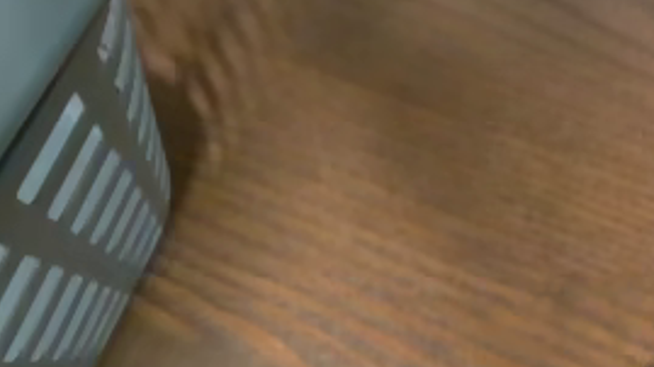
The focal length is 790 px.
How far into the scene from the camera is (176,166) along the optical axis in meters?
0.398

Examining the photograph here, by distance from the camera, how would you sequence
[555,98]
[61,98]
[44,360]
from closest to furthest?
[61,98] → [44,360] → [555,98]

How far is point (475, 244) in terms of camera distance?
389mm

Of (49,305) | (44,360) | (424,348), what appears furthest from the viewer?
(424,348)

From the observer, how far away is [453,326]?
380mm

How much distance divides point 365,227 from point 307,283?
39 millimetres

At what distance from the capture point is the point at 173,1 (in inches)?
16.59

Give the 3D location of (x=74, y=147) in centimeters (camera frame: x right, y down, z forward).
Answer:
(-6.7, -1.0, 21.0)

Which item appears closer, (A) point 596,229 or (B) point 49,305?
(B) point 49,305

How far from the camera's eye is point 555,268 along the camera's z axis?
0.387m

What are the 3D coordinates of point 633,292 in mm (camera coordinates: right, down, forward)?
(147, 52, 384)

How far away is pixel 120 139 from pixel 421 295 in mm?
183

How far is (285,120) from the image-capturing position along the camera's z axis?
0.405m

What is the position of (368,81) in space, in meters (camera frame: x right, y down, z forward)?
(0.022, -0.054, 0.410)

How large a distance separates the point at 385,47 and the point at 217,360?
17.8 centimetres

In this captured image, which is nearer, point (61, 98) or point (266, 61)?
point (61, 98)

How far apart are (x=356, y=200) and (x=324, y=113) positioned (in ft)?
0.159

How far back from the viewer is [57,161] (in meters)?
0.202

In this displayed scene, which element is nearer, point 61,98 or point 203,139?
point 61,98

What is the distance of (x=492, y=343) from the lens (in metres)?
0.378

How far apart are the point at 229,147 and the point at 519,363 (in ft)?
0.569

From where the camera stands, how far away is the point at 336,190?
15.58 inches

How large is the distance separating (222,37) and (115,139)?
0.180 metres
